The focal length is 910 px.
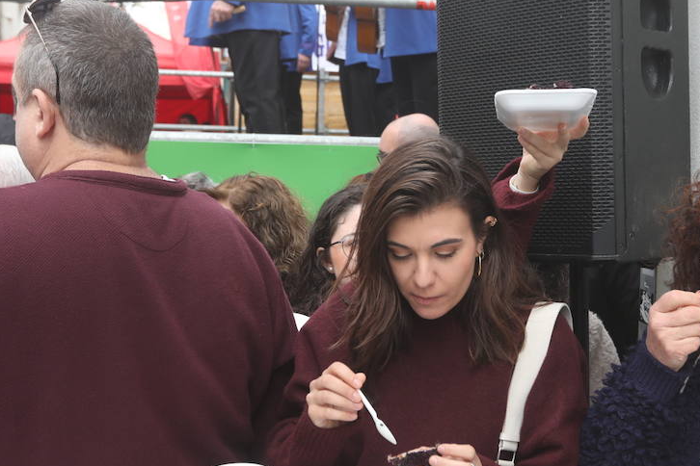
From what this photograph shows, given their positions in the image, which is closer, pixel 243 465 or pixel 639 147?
pixel 243 465

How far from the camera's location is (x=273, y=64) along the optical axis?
4.85 m

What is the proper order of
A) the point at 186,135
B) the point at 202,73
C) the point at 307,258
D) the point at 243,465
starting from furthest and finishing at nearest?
the point at 202,73, the point at 186,135, the point at 307,258, the point at 243,465

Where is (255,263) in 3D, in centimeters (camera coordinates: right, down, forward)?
(-19, 6, 182)

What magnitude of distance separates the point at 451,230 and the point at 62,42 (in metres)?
0.81

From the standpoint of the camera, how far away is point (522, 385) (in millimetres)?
1747

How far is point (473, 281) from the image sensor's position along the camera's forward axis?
1.88 meters

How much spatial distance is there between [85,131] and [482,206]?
2.63 feet

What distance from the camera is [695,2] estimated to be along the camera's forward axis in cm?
269

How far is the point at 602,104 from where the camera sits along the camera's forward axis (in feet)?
7.28

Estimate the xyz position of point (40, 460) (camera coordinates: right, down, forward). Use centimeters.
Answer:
(-51, 37, 151)

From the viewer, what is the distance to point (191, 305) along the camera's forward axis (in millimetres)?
1644

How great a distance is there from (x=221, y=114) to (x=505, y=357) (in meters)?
7.57

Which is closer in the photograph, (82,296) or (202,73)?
(82,296)

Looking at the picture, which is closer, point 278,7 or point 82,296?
point 82,296

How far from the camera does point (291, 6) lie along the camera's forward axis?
5.02 metres

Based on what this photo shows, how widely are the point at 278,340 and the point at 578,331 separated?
99 centimetres

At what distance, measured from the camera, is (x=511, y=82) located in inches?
94.0

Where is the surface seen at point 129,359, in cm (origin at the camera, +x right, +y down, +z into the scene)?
(-37, 22, 155)

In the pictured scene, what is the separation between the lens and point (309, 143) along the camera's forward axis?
4358mm

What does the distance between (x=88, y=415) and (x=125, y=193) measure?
38cm

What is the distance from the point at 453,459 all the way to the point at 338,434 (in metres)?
0.26

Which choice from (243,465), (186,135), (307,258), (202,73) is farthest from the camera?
(202,73)
